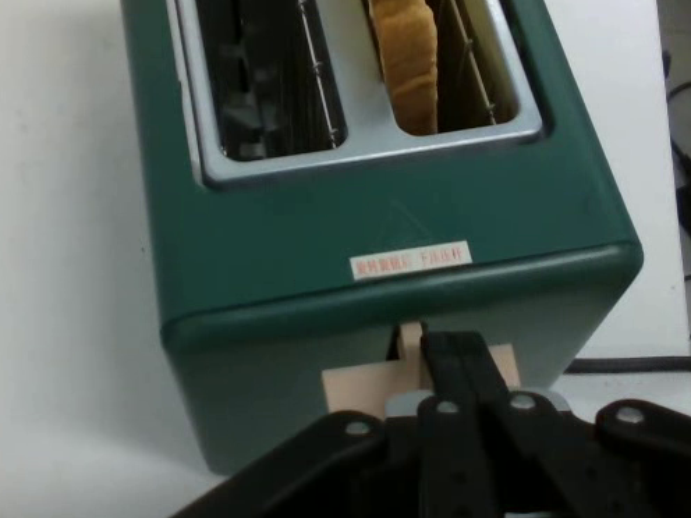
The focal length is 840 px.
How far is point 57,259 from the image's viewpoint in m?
0.38

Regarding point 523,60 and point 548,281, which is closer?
point 548,281

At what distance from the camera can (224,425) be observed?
26.7cm

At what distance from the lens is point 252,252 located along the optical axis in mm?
212

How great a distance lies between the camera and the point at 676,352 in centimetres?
37.5

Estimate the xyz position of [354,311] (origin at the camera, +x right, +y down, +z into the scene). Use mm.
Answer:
(2, 13, 209)

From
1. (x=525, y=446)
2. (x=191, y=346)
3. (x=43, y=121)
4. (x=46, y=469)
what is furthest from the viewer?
(x=43, y=121)

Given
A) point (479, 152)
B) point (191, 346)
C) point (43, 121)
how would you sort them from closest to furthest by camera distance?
1. point (191, 346)
2. point (479, 152)
3. point (43, 121)

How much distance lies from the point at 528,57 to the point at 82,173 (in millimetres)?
240

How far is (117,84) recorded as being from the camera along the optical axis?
42.9 cm

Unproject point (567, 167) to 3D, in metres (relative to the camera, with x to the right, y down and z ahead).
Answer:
(0.059, -0.024, 0.228)

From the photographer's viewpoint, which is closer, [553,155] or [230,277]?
[230,277]

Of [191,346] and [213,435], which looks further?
[213,435]

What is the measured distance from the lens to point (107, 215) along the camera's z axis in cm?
39.5

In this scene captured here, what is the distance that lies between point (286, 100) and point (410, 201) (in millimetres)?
136

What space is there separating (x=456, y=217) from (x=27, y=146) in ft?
0.89

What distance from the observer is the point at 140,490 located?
13.32 inches

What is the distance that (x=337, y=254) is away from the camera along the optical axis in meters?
0.21

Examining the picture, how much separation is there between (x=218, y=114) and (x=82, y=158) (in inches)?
7.84

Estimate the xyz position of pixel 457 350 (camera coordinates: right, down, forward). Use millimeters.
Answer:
(25, 20, 186)

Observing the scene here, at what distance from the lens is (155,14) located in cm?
24.6

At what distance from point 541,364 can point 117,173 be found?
0.755 ft

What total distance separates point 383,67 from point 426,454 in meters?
0.14
